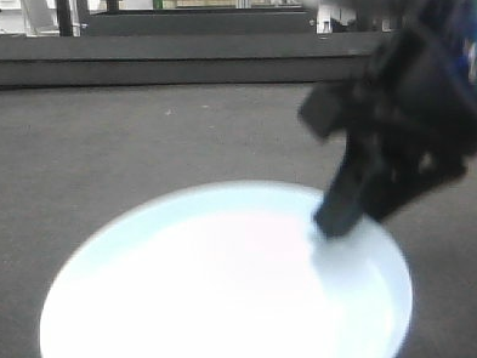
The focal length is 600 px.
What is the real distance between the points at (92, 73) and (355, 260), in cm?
82.0
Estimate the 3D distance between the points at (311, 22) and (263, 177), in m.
0.287
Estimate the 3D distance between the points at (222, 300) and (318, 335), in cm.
6.0
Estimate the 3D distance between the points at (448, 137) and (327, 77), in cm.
76.8
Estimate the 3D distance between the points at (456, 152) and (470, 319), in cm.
11.1
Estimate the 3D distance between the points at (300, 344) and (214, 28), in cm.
164.6
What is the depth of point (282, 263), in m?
0.359
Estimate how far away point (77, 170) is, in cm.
61.1
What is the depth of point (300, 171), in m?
0.600
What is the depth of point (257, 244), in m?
0.378
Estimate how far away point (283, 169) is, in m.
0.612
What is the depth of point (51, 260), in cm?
42.0
